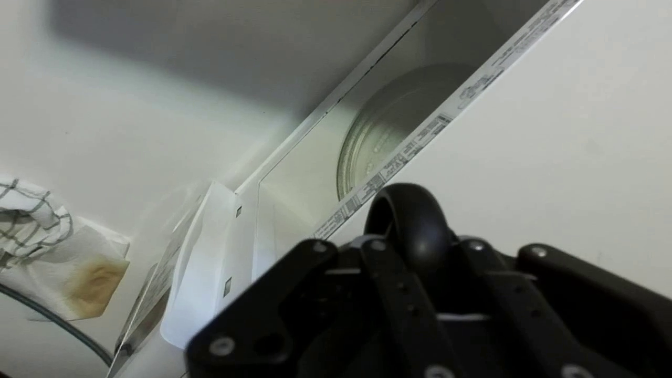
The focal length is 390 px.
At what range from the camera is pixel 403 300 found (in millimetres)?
94

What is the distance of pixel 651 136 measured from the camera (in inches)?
10.18

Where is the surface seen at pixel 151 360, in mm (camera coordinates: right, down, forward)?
(-126, 115, 260)

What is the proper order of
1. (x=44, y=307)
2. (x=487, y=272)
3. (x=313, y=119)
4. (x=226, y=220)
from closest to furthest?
(x=487, y=272) → (x=226, y=220) → (x=313, y=119) → (x=44, y=307)

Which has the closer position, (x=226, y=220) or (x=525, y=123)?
(x=525, y=123)

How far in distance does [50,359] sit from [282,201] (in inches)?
17.21

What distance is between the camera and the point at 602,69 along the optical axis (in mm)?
235

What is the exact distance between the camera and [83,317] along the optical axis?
562 mm

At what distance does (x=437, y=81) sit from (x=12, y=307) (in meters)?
0.656

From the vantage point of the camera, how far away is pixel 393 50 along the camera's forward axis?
0.470 metres

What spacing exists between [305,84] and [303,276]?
42.6cm

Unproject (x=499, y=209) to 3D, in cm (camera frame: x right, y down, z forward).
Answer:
(10.9, 1.3, 26.3)

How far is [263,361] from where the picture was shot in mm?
84

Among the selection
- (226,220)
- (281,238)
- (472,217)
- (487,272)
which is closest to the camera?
(487,272)

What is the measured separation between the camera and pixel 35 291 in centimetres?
53.1

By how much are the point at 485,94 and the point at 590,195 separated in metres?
0.114

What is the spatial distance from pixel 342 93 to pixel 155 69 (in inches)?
8.95

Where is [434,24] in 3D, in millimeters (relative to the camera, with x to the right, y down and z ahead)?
(116, -202, 468)

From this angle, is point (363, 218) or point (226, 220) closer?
point (363, 218)

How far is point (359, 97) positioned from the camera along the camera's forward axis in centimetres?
48.0

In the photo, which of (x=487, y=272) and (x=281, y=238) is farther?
(x=281, y=238)

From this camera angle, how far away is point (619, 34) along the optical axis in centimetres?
22.8

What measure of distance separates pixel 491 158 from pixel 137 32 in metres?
0.422
